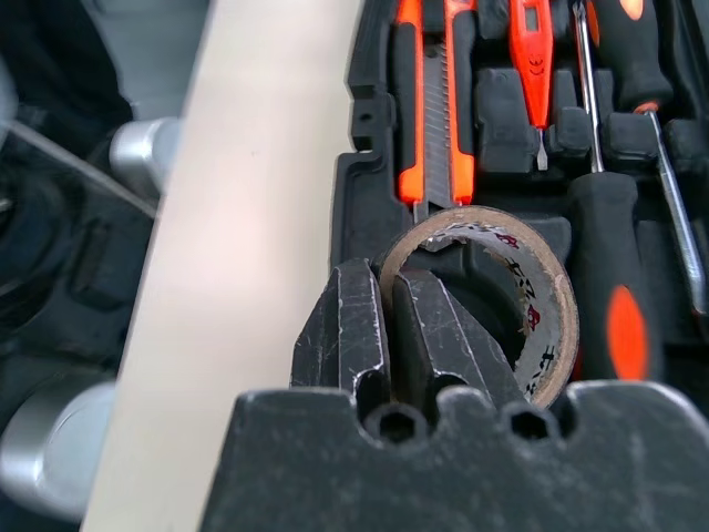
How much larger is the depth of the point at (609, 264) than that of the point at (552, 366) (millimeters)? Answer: 42 mm
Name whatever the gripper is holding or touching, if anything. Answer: A roll of tape
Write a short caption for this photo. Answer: A robot gripper reaches into a black tool case with orange and black hand tools.
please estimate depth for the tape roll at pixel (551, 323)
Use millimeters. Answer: 98 mm
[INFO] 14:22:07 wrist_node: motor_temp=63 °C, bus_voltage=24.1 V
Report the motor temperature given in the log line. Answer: The motor temperature is 63 °C.
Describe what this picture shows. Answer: A black gripper has its fingers at a roll of tape over an open tool case holding a utility knife and screwdrivers, beside a pale, flat surface.
